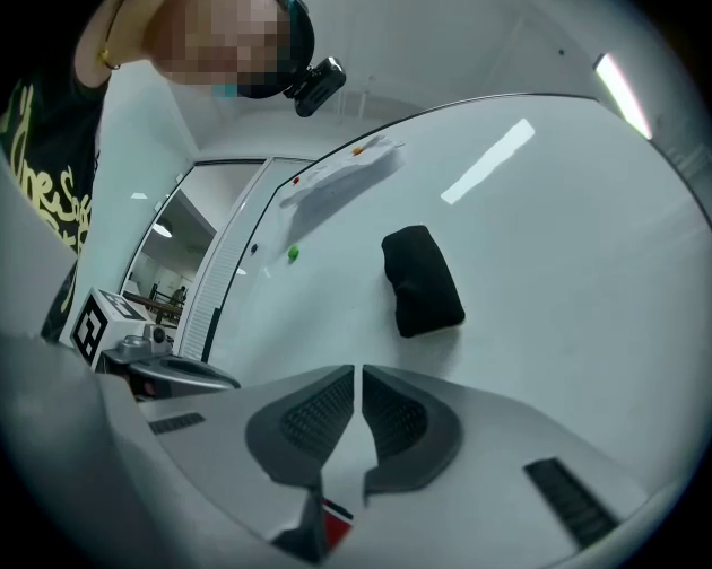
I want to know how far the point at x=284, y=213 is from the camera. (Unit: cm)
44.7
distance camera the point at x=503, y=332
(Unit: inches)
4.7
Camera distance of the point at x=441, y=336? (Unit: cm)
14.6
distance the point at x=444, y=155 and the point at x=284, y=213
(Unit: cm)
41.9
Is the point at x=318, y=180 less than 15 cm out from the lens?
no
